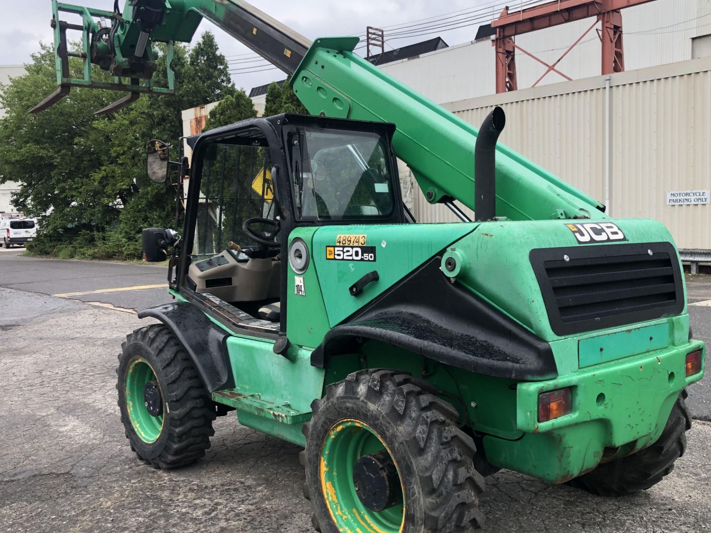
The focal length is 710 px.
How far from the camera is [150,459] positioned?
4665mm

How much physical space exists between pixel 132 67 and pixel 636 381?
518 centimetres

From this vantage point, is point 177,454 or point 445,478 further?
point 177,454

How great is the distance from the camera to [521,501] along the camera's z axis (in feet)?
12.9

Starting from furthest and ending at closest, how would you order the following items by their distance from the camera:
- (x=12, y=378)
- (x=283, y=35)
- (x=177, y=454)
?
(x=12, y=378), (x=283, y=35), (x=177, y=454)

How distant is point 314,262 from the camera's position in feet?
12.1

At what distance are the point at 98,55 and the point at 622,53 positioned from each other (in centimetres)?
1774

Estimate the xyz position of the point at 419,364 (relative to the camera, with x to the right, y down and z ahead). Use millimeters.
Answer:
(312, 478, 3428)

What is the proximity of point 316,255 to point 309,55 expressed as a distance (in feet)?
6.99

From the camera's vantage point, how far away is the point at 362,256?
135 inches

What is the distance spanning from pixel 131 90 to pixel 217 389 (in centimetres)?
344

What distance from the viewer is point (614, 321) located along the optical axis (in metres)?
3.10

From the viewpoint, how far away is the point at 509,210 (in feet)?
13.7

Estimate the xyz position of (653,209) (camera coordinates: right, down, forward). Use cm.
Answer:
(646, -124, 1526)

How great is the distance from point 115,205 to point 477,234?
28665 mm

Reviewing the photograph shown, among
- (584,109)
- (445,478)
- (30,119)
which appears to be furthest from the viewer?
(30,119)

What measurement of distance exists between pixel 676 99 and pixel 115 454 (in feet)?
44.6

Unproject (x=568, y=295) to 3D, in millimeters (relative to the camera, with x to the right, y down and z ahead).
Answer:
(895, 123, 2965)

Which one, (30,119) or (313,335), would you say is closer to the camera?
(313,335)

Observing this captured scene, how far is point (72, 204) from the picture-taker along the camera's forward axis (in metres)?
30.6

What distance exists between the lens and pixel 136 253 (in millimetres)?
26706

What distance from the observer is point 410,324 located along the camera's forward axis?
3075 mm

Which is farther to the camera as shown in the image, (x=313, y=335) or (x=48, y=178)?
(x=48, y=178)
